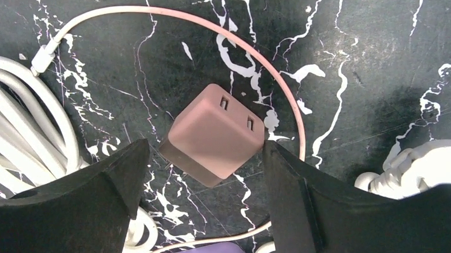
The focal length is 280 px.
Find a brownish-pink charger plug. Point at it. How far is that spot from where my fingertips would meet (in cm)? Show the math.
Where the fingertips would meet: at (203, 146), depth ≈ 14.9 cm
Brownish-pink charger plug: at (214, 139), depth ≈ 13.4 cm
Ahead = object depth - fingertip depth = 13.4 - 14.9 = -1.5 cm
Right of the fingertips ≈ 0.6 cm
Down from the fingertips ≈ -0.5 cm
Distance = √(ahead² + right² + down²) = √((-1.5)² + 0.6² + (-0.5)²) = 1.7 cm
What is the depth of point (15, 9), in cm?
14.6
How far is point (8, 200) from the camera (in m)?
0.07
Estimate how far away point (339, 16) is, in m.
0.12
